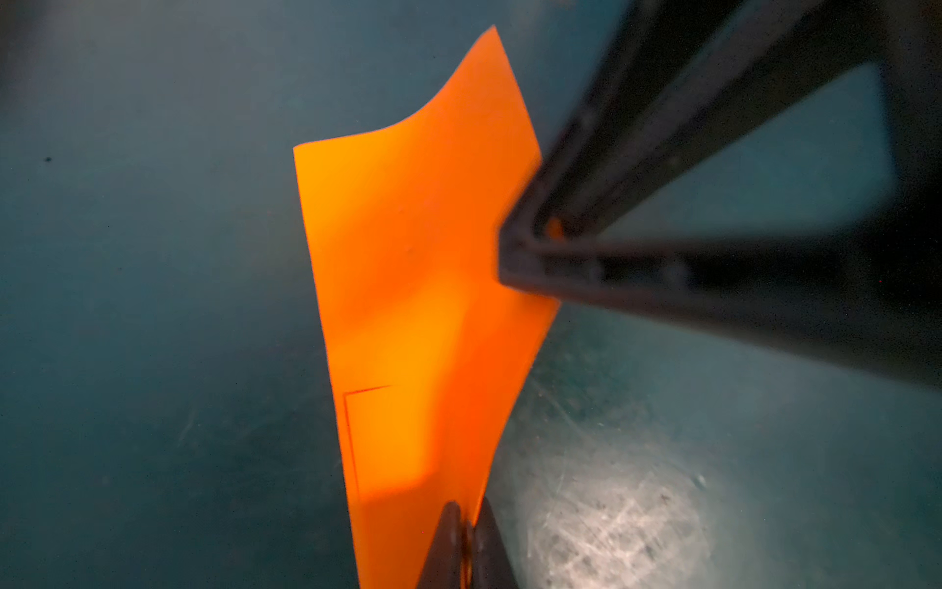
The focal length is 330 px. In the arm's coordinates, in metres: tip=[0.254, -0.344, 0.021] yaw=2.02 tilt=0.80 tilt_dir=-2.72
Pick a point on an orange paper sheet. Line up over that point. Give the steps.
Orange paper sheet: pixel (417, 281)
Going straight down, the gripper lands at: (463, 499)
Offset right in the picture ≈ -0.018 m
Offset up in the picture ≈ 0.067 m
Picture right, in the arm's axes = (cos(yaw), sin(yaw)) = (cos(2.02), sin(2.02)) = (-0.434, 0.901)
Picture up, in the arm's axes = (-sin(yaw), cos(yaw)) = (-0.901, -0.434)
Move = offset right * picture right + offset up * picture up = -0.018 * (-0.434, 0.901) + 0.067 * (-0.901, -0.434) = (-0.053, -0.045) m
Goal = tip + move = (0.254, -0.344) + (-0.053, -0.045) = (0.201, -0.389) m
Distance to move = sqrt((-0.053)^2 + (-0.045)^2) = 0.070 m
Lined up before the move (within 0.02 m)? 0.070 >= 0.02, so no
